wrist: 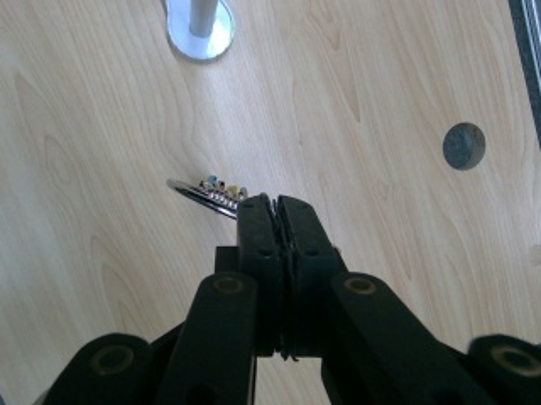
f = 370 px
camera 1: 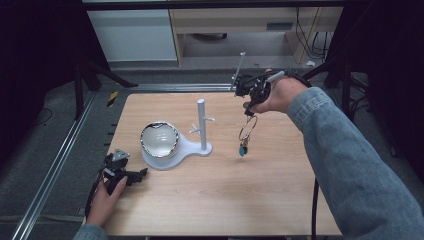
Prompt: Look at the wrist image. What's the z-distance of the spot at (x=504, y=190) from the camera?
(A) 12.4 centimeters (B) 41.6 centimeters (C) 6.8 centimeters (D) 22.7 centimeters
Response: (B)

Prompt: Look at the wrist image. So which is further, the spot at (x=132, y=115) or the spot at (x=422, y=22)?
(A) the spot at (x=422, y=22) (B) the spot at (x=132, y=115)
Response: (A)

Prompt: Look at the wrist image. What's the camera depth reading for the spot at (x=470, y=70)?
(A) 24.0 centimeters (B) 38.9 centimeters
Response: (B)

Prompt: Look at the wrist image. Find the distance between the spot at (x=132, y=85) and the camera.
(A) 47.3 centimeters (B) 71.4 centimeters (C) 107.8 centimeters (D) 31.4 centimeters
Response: (D)

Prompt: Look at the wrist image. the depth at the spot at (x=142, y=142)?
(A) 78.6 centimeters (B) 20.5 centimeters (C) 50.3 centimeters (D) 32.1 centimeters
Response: (D)

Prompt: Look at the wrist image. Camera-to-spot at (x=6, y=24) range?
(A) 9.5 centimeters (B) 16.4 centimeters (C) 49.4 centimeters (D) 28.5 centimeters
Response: (D)

